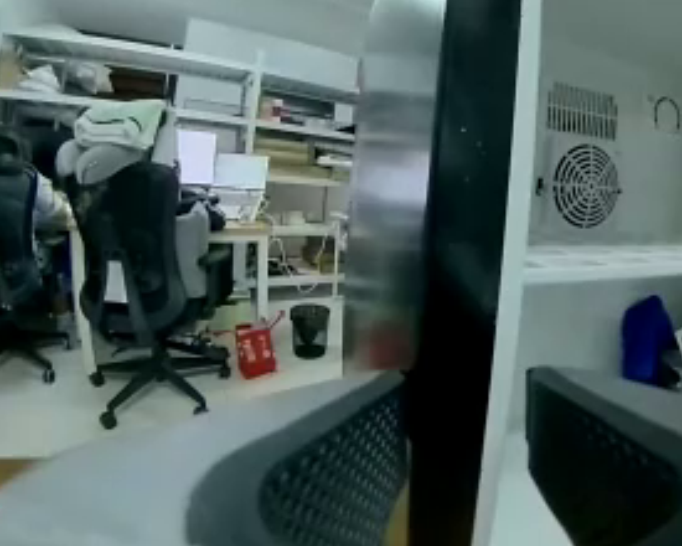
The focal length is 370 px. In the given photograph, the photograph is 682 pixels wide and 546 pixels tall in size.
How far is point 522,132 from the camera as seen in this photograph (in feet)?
0.29

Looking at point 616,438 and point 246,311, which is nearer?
point 616,438

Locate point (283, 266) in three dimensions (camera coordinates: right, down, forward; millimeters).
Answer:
(-516, -50, 3552)

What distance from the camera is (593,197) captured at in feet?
0.95

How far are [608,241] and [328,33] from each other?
12.842 feet

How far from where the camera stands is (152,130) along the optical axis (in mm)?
1314

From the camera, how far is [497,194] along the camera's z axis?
0.09 metres

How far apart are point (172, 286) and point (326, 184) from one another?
75.06 inches

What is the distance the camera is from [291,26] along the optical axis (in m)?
3.30

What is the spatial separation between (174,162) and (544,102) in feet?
4.76

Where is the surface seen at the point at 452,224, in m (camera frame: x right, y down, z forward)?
(0.029, -0.012, 0.096)

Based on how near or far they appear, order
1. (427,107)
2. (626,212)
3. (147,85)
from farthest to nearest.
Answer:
(147,85) > (626,212) > (427,107)

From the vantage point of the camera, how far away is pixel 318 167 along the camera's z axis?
324.0 cm

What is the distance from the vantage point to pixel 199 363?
2.00m

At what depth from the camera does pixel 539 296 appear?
0.32 m

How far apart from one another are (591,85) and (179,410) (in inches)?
75.26

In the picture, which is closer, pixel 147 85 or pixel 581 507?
pixel 581 507

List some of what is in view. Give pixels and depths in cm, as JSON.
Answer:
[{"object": "cloth", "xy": [646, 338], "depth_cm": 31.0}]
